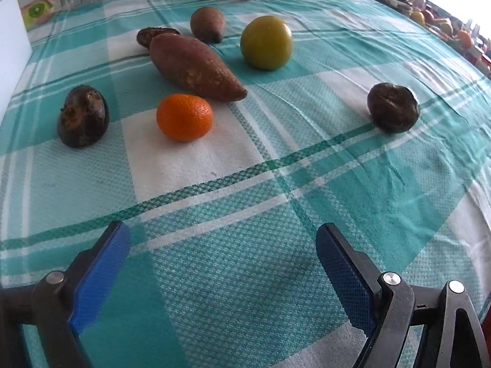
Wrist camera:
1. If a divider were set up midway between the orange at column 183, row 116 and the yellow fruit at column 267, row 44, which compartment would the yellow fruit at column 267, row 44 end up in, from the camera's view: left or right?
right
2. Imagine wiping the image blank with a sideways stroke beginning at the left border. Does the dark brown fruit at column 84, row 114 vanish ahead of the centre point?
yes
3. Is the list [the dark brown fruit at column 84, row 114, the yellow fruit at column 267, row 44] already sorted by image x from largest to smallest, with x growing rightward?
no
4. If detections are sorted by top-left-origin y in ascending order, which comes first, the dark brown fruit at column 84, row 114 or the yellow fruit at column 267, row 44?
the yellow fruit
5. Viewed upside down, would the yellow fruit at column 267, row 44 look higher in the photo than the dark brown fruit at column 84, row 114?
no
